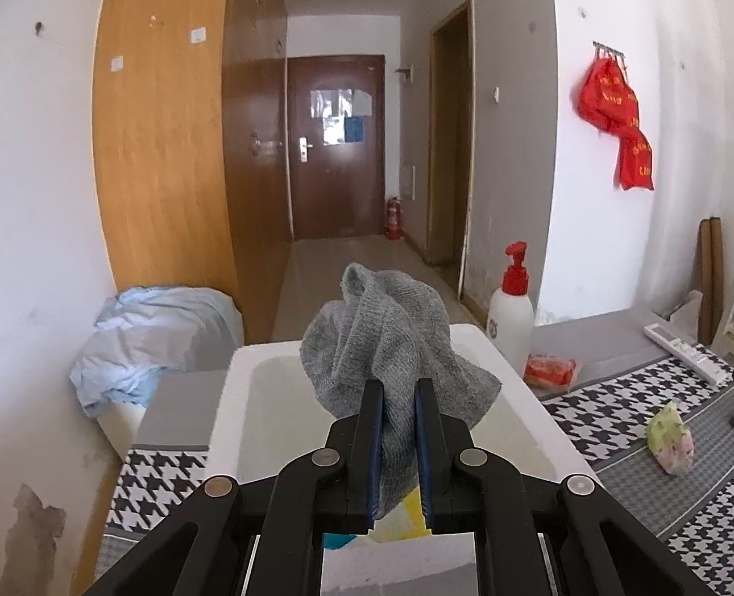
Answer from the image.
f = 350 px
Compare the depth of the grey knitted cloth @ <389, 341> and the surface at <520, 74>. Which is farther? -> The surface at <520, 74>
How far does the camera sit from the surface at <663, 416>? -> Approx. 27.7 centimetres
what depth is the surface at <120, 388> at -> Approx. 85.2 centimetres
